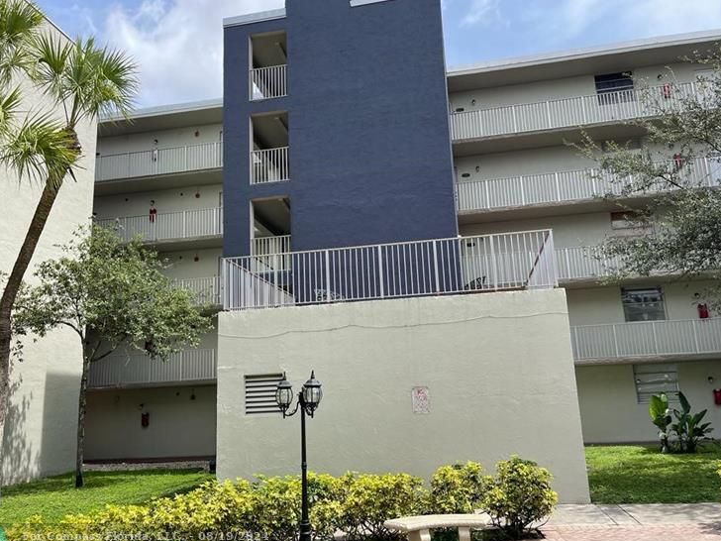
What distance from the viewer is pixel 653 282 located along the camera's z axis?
2032 centimetres

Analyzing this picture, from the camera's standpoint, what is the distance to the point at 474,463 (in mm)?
9290

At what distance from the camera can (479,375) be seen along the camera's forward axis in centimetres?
1055

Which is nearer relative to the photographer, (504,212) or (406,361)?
(406,361)

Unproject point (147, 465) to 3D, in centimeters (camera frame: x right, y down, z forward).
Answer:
(-649, 591, 1844)

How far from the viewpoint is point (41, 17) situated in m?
11.2

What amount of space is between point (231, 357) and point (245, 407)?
3.23ft

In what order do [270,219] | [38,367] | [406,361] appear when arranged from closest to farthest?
[406,361] < [38,367] < [270,219]

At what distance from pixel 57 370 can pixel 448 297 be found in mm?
13492

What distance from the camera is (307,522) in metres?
7.46

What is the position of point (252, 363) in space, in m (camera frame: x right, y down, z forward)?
(-2.03, 1.74, 11.35)

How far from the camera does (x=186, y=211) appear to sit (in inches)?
907

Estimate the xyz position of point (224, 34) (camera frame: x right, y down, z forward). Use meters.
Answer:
(-4.78, -8.30, 21.17)

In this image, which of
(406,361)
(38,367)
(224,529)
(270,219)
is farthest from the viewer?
(270,219)

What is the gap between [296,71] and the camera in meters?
20.4

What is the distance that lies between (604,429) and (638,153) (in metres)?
9.84

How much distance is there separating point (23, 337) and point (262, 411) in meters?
9.87

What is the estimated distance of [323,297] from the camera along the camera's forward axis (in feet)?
40.6

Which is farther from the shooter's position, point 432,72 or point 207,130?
point 207,130

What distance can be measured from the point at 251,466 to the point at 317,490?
3.05m

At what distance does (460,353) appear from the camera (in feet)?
35.1

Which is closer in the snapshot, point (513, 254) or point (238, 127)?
point (513, 254)

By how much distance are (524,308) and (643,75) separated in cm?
1543
